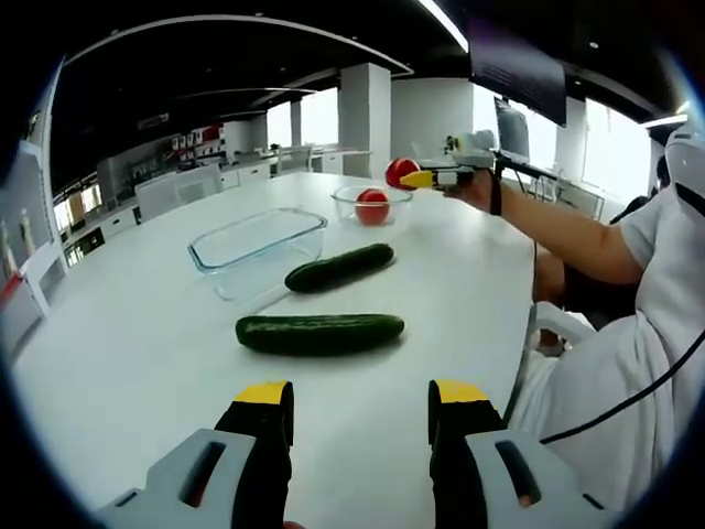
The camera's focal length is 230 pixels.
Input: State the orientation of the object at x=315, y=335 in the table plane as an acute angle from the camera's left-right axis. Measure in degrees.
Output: 4
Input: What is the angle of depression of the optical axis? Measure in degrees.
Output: 30
